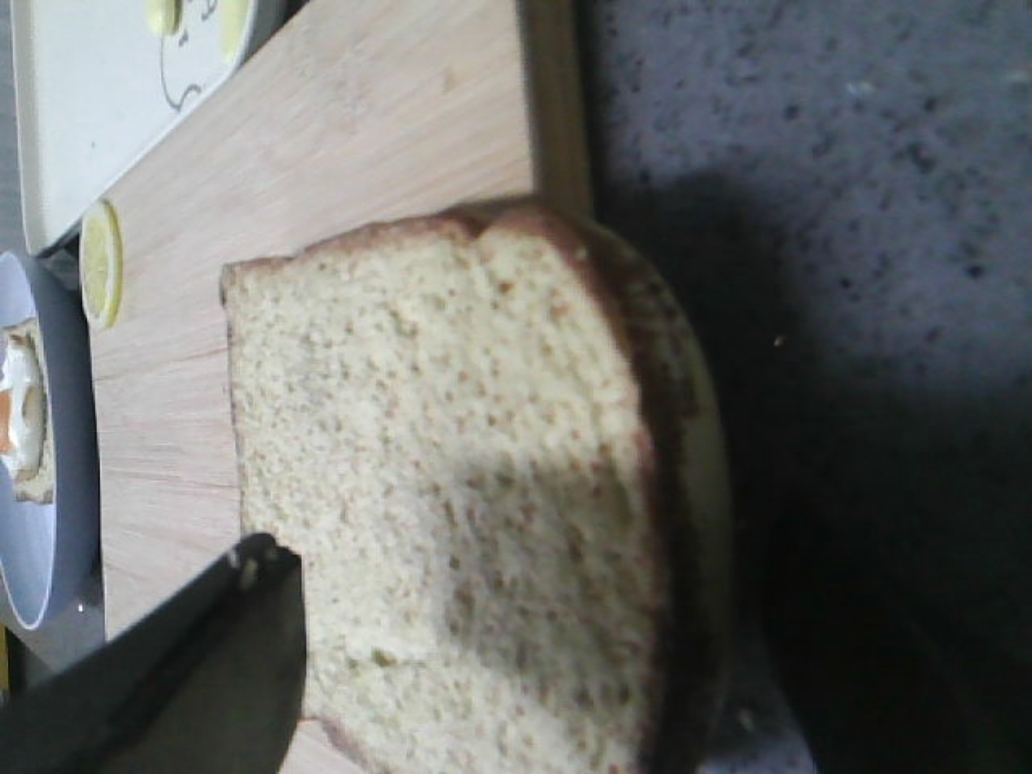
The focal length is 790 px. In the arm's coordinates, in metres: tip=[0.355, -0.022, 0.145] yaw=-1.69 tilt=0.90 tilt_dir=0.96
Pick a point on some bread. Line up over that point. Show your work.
Bread: at (449, 442)
Spot straight below the gripper: (562, 578)
Offset right in the image ≈ -0.026 m
Offset up in the image ≈ 0.019 m
Image right, in the arm's axes = (cos(yaw), sin(yaw)) = (cos(-1.69), sin(-1.69)) = (-0.119, -0.993)
Image up, in the arm's axes = (-sin(yaw), cos(yaw)) = (0.993, -0.119)
Move = offset right × image right + offset up × image up = -0.026 × (-0.119, -0.993) + 0.019 × (0.993, -0.119) = (0.022, 0.024) m
Goal = tip + move = (0.355, -0.022) + (0.022, 0.024) = (0.377, 0.002) m
Distance to move = √(0.022² + 0.024²) = 0.033 m
Lined up before the move (within 0.02 m)? 0.033 ≥ 0.02, so no
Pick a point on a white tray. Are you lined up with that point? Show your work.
White tray: at (105, 87)
Spot straight below the gripper: (562, 578)
Offset right in the image ≈ -0.346 m
Offset up in the image ≈ 0.184 m
Image right, in the arm's axes = (cos(yaw), sin(yaw)) = (cos(-1.69), sin(-1.69)) = (-0.119, -0.993)
Image up, in the arm's axes = (-sin(yaw), cos(yaw)) = (0.993, -0.119)
Move = offset right × image right + offset up × image up = -0.346 × (-0.119, -0.993) + 0.184 × (0.993, -0.119) = (0.224, 0.322) m
Goal = tip + move = (0.355, -0.022) + (0.224, 0.322) = (0.579, 0.300) m
Distance to move = √(0.224² + 0.322²) = 0.392 m
Lined up (within 0.02 m)? 0.392 ≥ 0.02, so no
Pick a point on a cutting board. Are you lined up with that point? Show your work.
Cutting board: at (381, 108)
Spot straight below the gripper: (562, 578)
Offset right in the image ≈ -0.073 m
Offset up in the image ≈ 0.095 m
Image right, in the arm's axes = (cos(yaw), sin(yaw)) = (cos(-1.69), sin(-1.69)) = (-0.119, -0.993)
Image up, in the arm's axes = (-sin(yaw), cos(yaw)) = (0.993, -0.119)
Move = offset right × image right + offset up × image up = -0.073 × (-0.119, -0.993) + 0.095 × (0.993, -0.119) = (0.103, 0.061) m
Goal = tip + move = (0.355, -0.022) + (0.103, 0.061) = (0.458, 0.039) m
Distance to move = √(0.103² + 0.061²) = 0.120 m
Lined up (within 0.02 m)? 0.120 ≥ 0.02, so no
